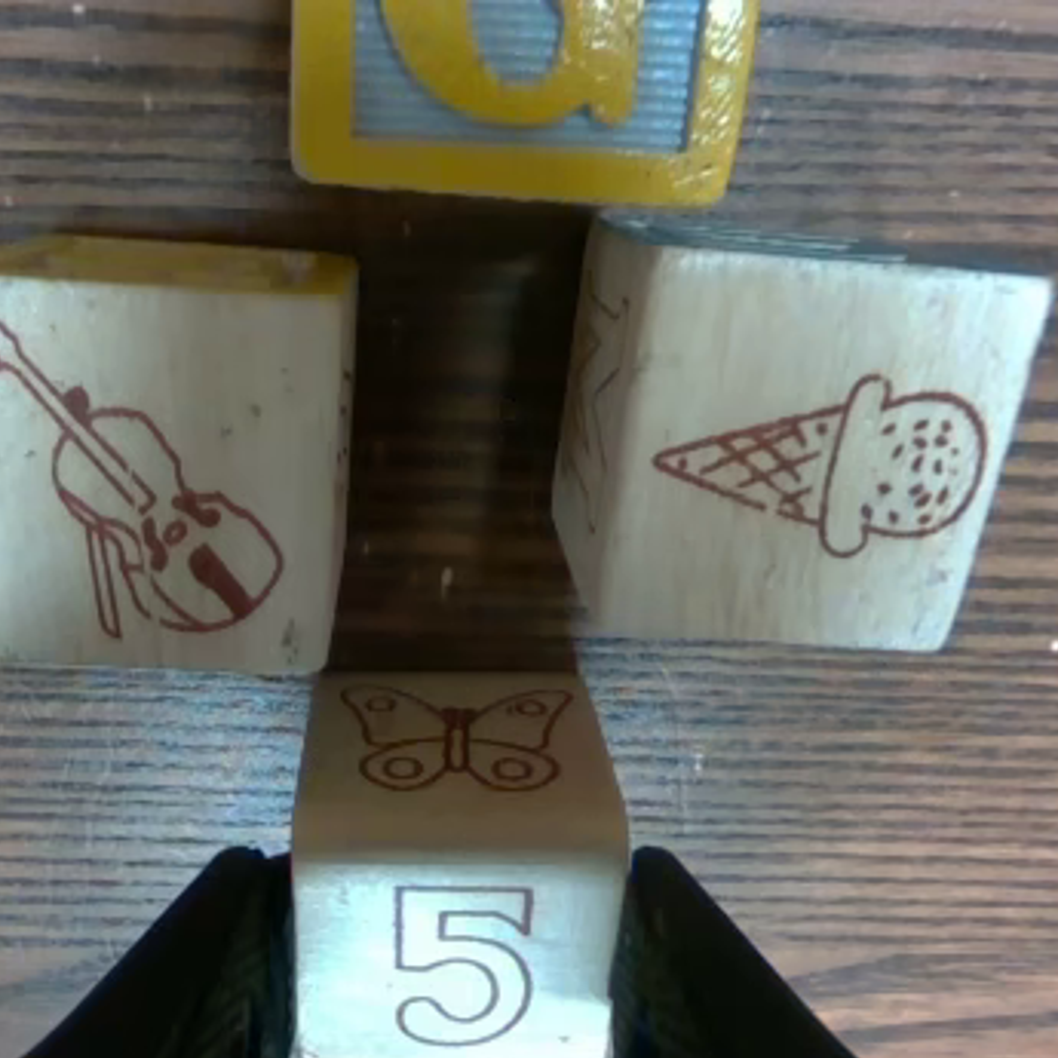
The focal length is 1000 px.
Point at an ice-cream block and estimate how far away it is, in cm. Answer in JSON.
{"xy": [801, 366], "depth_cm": 7.2}
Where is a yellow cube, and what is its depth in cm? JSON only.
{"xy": [473, 96], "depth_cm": 6.5}
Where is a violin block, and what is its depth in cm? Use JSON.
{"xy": [142, 357], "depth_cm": 7.1}
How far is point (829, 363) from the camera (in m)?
0.072
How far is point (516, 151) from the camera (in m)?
0.066
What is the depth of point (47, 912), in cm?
12.9
